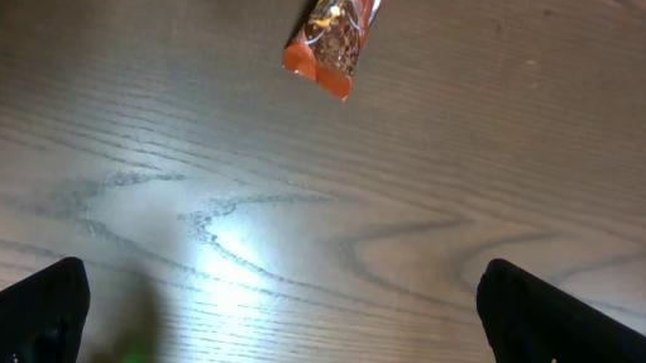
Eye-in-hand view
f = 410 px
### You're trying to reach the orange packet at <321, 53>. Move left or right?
Right.

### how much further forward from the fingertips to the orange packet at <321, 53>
17.9 centimetres.

